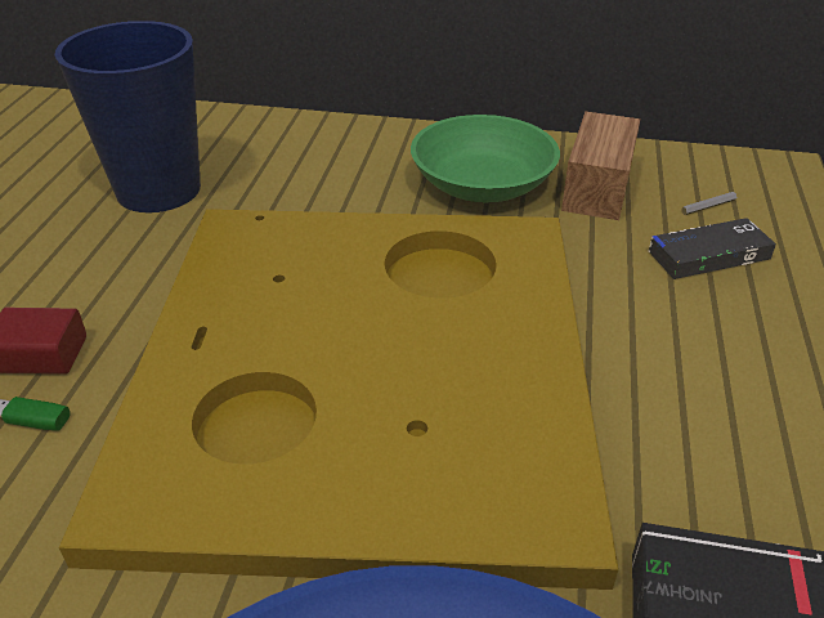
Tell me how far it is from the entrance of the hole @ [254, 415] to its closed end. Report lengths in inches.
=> 0.4
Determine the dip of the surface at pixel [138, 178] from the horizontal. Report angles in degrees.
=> 83
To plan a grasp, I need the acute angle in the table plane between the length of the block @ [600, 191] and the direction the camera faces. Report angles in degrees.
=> 18
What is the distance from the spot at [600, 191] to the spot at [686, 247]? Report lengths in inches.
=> 2.2
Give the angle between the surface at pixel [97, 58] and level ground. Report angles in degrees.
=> 83
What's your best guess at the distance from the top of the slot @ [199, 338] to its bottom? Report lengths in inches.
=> 0.2
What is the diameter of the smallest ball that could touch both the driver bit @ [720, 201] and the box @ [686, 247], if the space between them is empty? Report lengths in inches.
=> 0.9
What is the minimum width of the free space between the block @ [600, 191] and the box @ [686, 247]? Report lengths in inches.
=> 1.2
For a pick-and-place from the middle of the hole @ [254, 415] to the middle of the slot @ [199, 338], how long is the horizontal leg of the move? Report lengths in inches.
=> 2.1
